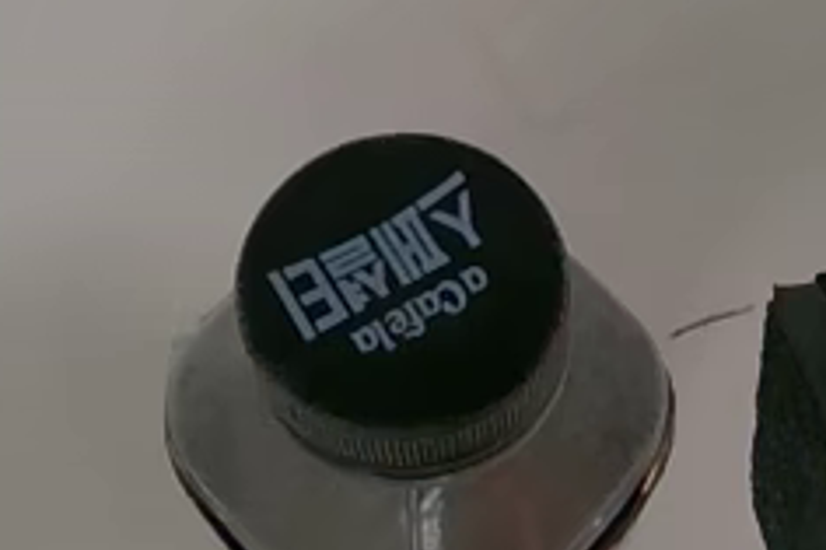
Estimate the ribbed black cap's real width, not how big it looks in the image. 0.037 meters.
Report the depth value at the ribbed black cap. 0.158 meters.
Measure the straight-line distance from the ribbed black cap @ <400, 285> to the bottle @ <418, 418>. 0.016 meters.
